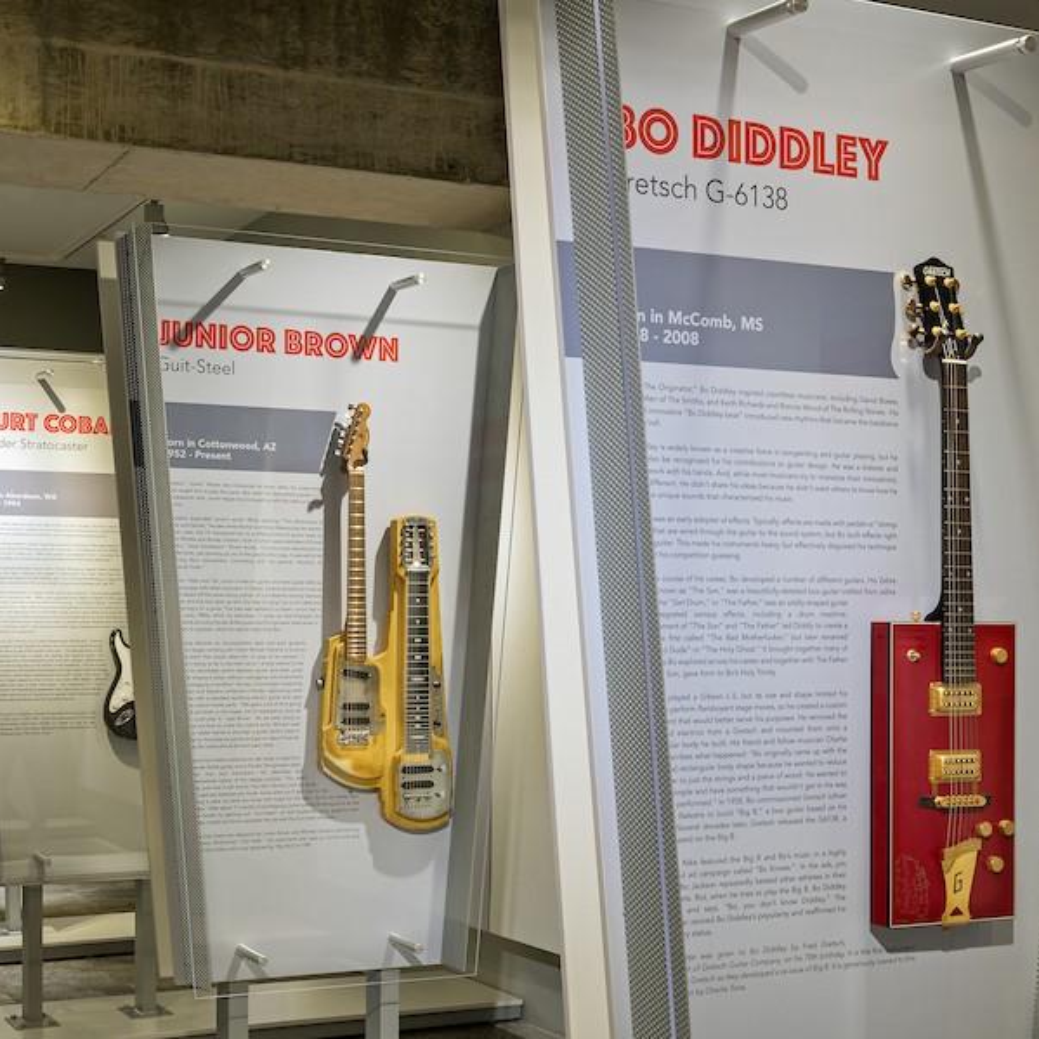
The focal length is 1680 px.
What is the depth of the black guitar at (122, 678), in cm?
585.5
